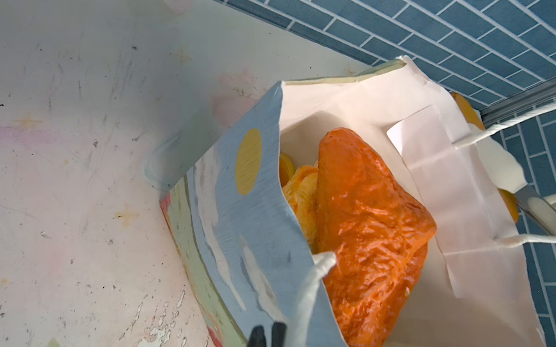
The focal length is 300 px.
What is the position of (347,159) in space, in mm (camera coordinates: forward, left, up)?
(186, -42, 8)

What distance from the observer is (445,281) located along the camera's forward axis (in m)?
0.209

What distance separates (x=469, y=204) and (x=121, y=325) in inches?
12.86

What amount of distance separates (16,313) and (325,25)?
571 mm

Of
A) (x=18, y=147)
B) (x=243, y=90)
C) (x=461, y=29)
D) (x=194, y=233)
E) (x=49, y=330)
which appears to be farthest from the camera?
(x=461, y=29)

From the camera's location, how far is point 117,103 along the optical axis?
0.357 metres

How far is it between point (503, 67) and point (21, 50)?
0.871 metres

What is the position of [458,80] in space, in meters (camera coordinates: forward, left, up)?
(0.718, -0.427, 0.207)

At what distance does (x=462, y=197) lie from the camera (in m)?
0.197

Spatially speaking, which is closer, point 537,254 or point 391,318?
point 391,318

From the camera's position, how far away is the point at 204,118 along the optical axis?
1.335ft

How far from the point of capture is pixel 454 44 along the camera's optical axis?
1.983 ft

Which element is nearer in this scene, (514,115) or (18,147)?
(18,147)

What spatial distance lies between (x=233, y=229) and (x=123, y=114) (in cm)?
27.9

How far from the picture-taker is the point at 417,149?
20.8 centimetres

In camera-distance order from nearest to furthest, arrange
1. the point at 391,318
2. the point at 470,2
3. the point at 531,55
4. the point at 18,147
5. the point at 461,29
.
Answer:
1. the point at 391,318
2. the point at 18,147
3. the point at 470,2
4. the point at 461,29
5. the point at 531,55

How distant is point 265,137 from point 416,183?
0.140 meters

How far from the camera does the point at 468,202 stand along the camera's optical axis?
194 mm

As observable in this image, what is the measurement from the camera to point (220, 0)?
0.483 meters

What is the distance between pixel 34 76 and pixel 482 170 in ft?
1.417

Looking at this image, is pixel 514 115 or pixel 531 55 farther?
pixel 514 115

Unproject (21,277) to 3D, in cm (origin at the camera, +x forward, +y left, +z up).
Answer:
(27.6, 24.1, -9.1)

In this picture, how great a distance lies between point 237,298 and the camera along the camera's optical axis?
0.562 feet
